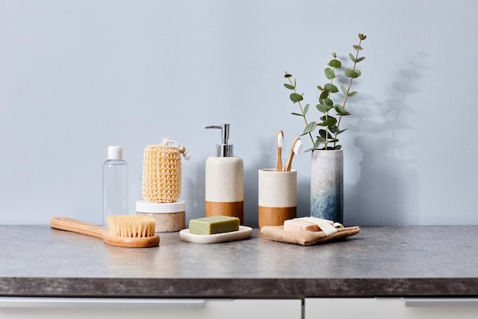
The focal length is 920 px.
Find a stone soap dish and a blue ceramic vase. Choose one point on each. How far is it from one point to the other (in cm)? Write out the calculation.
Stone soap dish: pixel (216, 237), depth: about 156.2 cm
Blue ceramic vase: pixel (327, 185), depth: about 167.5 cm
Gap in the image plane: about 21.7 cm
Depth gap = 167.5 - 156.2 = 11.3 cm
Distance = sqrt(gap in the image plane^2 + depth gap^2) = sqrt(21.7^2 + 11.3^2) = 24.5 cm
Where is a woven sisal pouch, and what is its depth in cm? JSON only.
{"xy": [305, 235], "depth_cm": 154.3}
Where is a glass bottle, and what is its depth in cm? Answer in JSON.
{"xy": [114, 183], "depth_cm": 173.6}
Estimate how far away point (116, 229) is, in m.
1.55
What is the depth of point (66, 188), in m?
1.79
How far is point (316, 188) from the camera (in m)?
1.69
